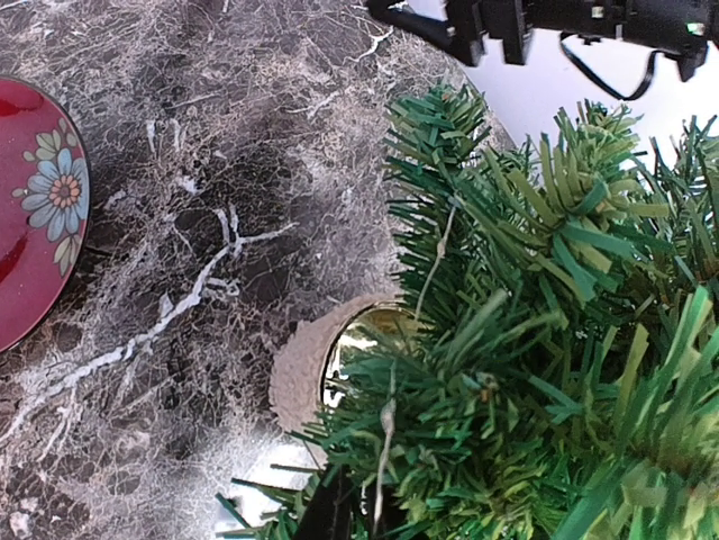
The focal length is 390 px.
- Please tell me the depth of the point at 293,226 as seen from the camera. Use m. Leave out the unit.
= 0.257
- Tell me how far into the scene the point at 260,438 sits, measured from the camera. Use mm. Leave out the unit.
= 215
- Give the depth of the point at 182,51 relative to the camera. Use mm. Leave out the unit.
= 226
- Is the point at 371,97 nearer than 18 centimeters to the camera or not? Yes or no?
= No.
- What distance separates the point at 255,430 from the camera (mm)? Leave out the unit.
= 214
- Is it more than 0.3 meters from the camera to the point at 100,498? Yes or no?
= No.
